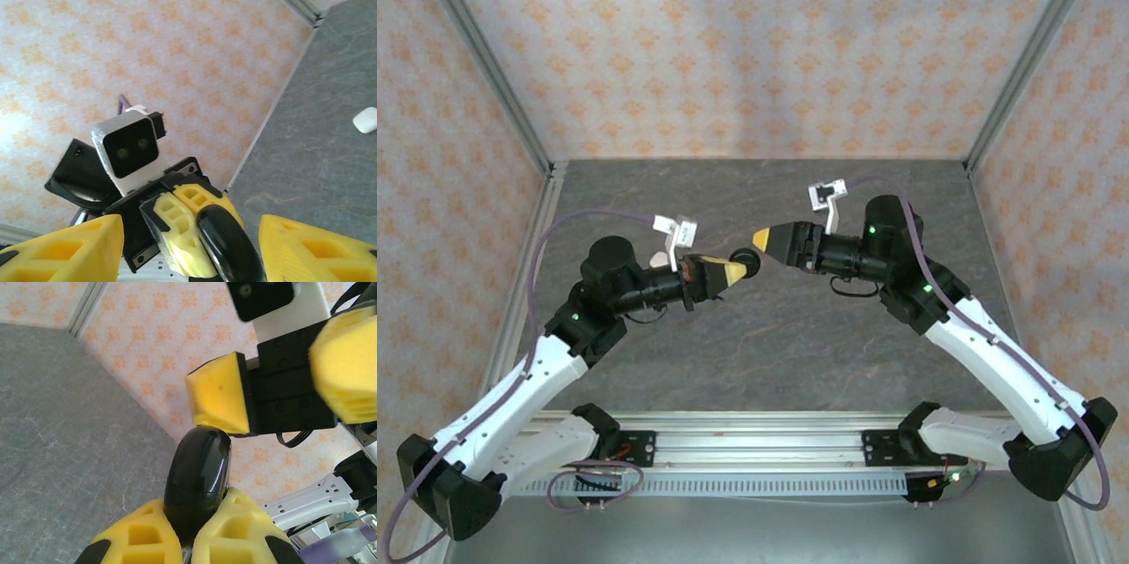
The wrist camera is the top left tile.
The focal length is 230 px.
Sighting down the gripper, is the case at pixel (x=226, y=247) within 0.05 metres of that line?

yes

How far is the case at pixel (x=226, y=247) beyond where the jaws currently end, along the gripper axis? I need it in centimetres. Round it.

about 1 centimetre

